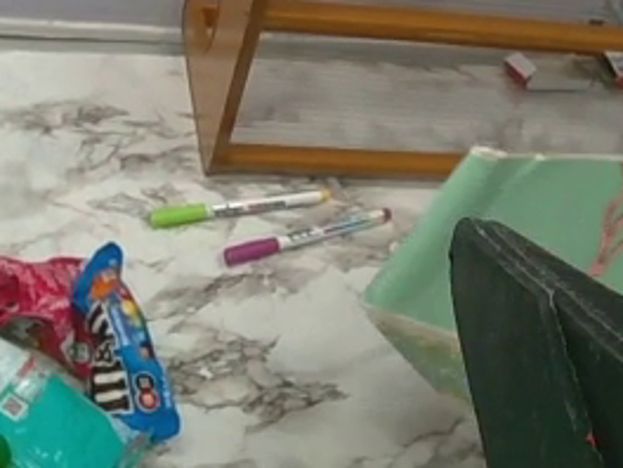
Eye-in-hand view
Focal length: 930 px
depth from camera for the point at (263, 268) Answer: It's roughly 65.3 cm from the lens.
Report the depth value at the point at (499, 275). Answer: Close to 12.9 cm.
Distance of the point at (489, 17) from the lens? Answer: It's about 64.2 cm away.
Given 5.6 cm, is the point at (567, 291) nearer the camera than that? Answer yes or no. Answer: No
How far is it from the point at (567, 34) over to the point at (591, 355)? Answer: Roughly 59.5 cm.
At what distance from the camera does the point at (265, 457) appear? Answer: It's roughly 56.5 cm from the lens.
